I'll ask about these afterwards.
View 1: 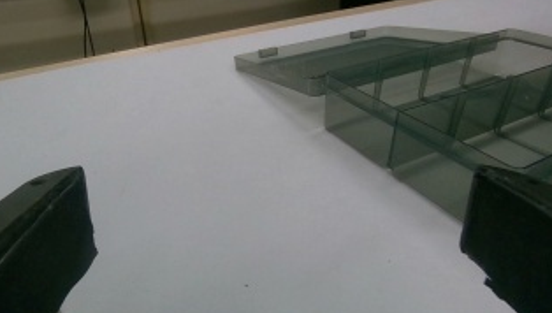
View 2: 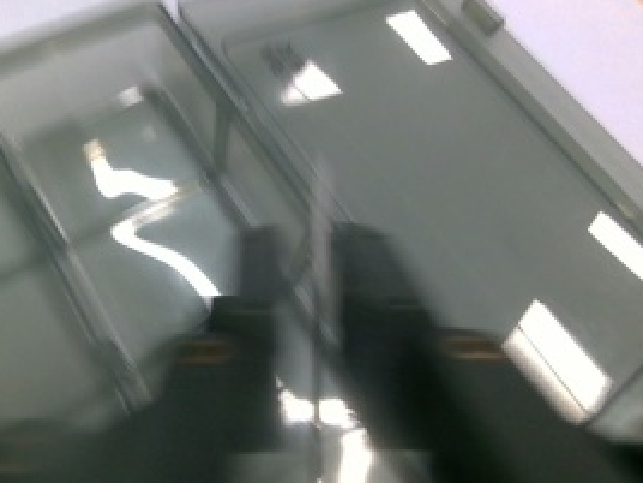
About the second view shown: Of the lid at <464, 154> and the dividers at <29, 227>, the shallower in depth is the dividers.
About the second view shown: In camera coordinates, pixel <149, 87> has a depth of 19.7 centimeters.
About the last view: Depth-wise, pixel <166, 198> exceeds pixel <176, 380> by 11.5 centimeters.
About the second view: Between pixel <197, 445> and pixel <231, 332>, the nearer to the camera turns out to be pixel <197, 445>.
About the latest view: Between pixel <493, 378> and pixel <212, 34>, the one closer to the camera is pixel <493, 378>.
